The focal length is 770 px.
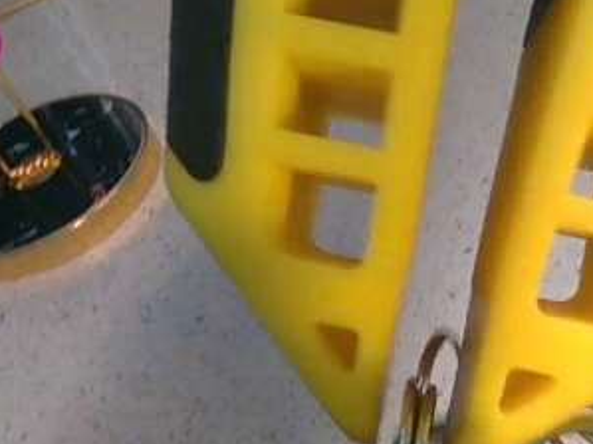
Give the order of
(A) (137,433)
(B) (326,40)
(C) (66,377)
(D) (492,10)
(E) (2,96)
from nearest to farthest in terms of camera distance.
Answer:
(B) (326,40)
(A) (137,433)
(C) (66,377)
(D) (492,10)
(E) (2,96)

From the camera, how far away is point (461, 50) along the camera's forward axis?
50.3 cm

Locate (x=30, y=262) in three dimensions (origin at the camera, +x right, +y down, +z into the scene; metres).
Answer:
(-0.154, 0.024, 0.474)

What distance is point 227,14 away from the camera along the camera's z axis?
73mm

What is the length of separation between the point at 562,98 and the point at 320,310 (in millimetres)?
33

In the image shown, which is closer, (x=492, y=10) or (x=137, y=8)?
(x=492, y=10)

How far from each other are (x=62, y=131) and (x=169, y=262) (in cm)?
15.2

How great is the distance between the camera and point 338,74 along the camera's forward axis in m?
0.076

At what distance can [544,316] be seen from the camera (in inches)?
3.00

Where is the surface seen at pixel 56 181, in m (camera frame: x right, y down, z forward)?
(-0.148, -0.025, 0.506)

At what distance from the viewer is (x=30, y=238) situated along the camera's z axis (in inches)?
18.62

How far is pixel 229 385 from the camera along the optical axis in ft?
1.236

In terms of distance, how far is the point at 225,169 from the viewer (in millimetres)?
79

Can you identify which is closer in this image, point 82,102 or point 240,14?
point 240,14

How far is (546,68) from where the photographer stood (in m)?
0.071

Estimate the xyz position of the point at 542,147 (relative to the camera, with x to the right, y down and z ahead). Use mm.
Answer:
(23, -7, 71)

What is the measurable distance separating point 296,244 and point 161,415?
314 millimetres

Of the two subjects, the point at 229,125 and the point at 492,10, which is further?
the point at 492,10

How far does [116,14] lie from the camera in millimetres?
694

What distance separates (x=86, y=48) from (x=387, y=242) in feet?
2.078

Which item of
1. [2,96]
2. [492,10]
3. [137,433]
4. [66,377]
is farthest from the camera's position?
[2,96]
